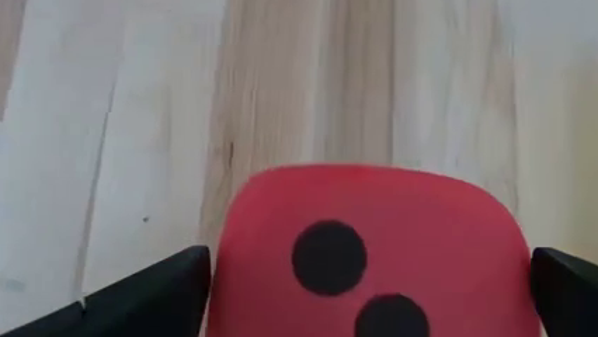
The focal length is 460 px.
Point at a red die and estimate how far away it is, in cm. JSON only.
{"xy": [374, 330], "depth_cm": 10.0}
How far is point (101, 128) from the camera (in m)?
0.193
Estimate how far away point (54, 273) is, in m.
0.180
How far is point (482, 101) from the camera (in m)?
0.200
